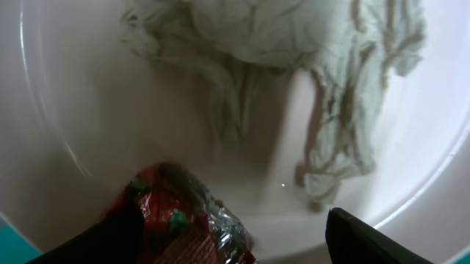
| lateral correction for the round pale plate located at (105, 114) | left |
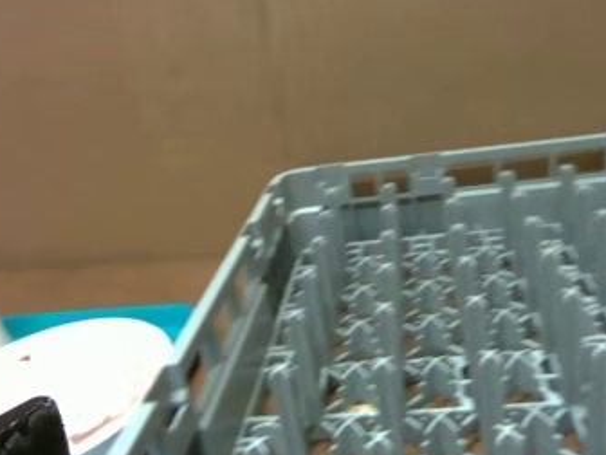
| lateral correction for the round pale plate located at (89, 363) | left |
